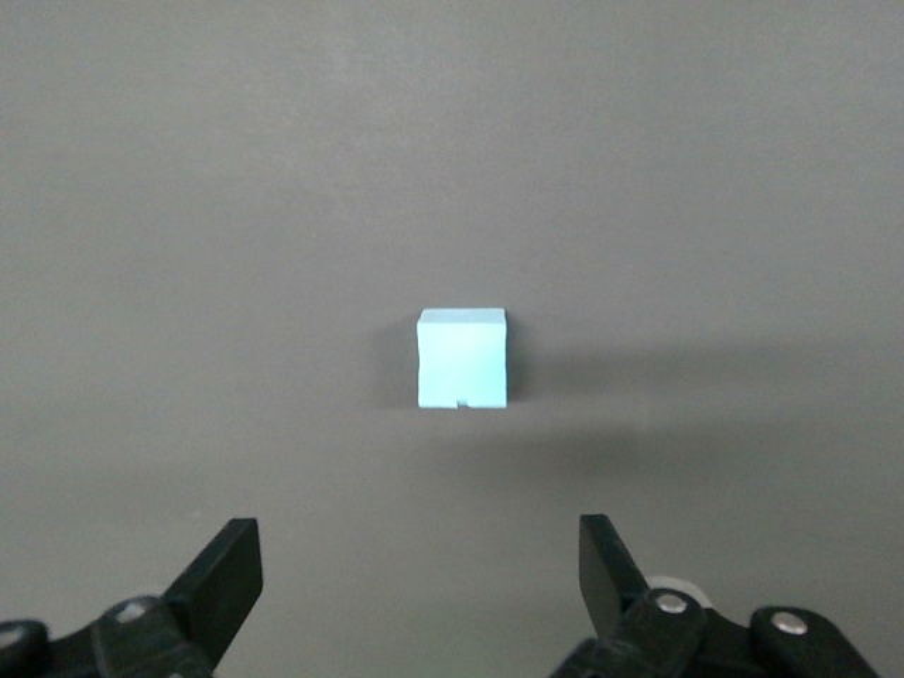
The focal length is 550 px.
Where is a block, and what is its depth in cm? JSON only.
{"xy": [459, 339], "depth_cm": 35.6}
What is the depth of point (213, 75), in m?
0.39
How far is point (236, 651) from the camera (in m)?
0.50
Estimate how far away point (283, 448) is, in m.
0.45
